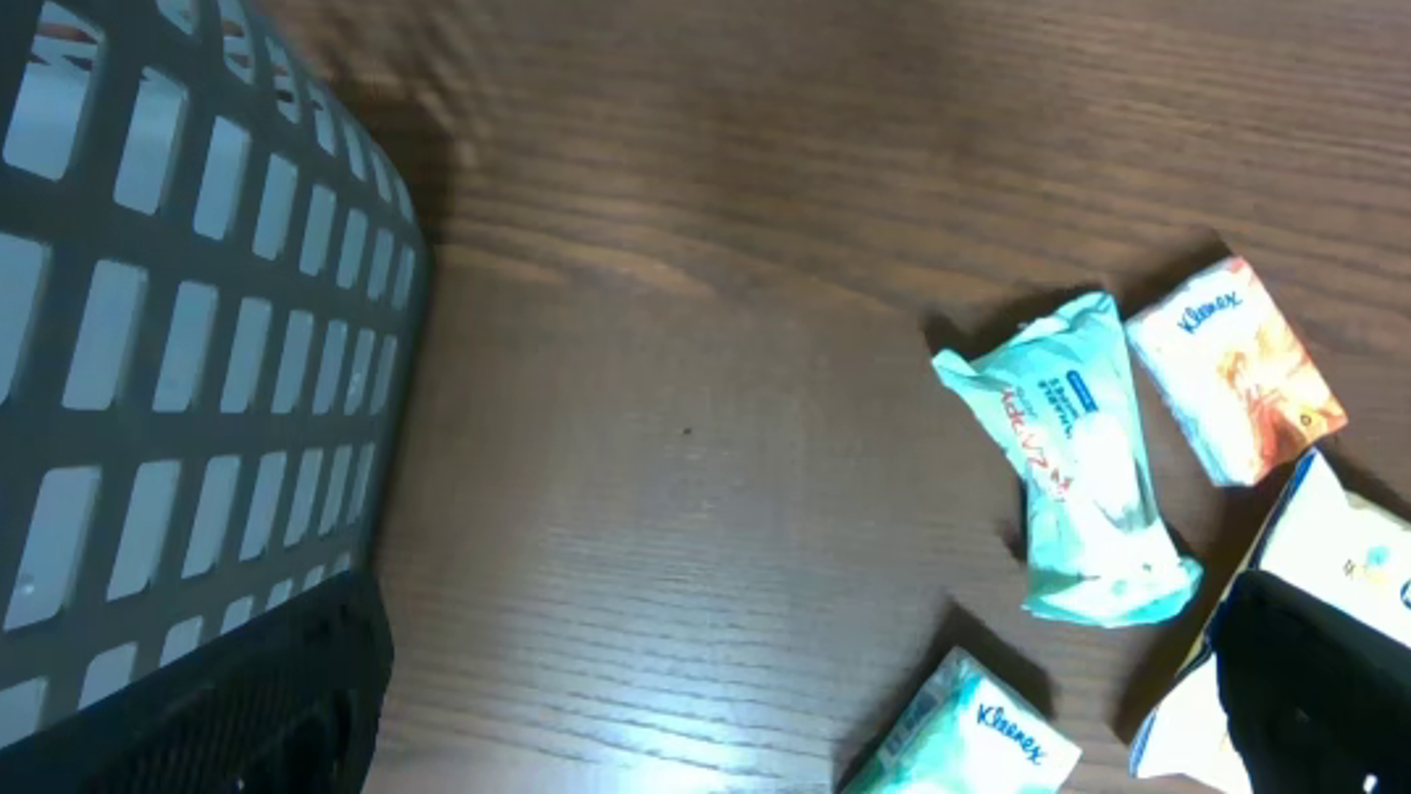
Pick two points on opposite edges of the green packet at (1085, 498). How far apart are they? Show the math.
Actual size ~ 11.1 cm
Opposite edges: (1022, 330), (1134, 625)
Size in pixels = sqrt((1134 - 1022)**2 + (625 - 330)**2) = 316 px
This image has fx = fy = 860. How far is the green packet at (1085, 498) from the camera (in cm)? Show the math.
Distance = focal length * actual size / size in pixels = 860 * 11.1 / 316 = 30.2 cm
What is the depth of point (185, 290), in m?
0.168
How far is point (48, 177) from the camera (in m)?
0.131
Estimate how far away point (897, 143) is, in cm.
35.4
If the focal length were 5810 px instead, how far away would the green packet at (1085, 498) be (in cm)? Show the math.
Distance = focal length * actual size / size in pixels = 5810 * 11.1 / 316 = 204.1 cm
